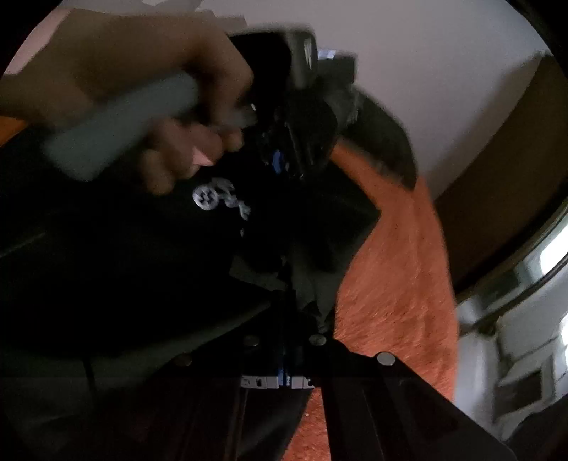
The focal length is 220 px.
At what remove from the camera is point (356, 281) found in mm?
219

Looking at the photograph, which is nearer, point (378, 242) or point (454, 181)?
point (378, 242)

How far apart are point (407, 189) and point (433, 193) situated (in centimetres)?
81.0

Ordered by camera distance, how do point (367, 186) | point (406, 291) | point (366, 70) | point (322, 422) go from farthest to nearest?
1. point (366, 70)
2. point (367, 186)
3. point (406, 291)
4. point (322, 422)

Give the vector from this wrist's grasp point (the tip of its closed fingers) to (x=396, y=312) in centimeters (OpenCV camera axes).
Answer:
(12.9, 4.8, 9.0)

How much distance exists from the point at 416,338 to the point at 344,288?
123 millimetres

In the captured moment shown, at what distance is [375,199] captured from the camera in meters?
0.340

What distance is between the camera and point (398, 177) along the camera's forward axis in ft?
1.418

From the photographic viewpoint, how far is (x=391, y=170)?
42.9 cm

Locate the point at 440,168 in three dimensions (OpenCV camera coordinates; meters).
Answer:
(0.830, -0.374, 0.894)

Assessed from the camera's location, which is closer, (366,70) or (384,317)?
(384,317)

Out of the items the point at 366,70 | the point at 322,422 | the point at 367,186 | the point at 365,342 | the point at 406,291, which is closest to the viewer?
the point at 322,422

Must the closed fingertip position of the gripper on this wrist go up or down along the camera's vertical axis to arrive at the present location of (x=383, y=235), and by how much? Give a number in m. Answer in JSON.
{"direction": "up", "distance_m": 0.043}

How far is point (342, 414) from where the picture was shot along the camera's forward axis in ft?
0.148

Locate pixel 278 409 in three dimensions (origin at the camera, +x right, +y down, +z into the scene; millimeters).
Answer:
(-4, 118, 118)

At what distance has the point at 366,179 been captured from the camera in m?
0.368

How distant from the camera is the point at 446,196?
3.159 ft

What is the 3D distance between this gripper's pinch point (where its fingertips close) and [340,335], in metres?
0.082

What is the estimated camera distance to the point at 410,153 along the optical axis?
441mm

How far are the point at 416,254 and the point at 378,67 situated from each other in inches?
35.79

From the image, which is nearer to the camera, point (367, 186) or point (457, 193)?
point (367, 186)

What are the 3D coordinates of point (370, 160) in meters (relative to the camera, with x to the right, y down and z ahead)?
(0.185, -0.169, 0.423)

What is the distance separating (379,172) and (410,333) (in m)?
0.329

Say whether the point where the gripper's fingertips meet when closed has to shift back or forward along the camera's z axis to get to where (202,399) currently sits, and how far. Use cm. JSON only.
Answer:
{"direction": "back", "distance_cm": 8.0}

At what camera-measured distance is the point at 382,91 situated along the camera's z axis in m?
0.766

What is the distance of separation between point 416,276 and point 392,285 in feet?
0.234

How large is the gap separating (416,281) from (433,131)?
0.950 metres
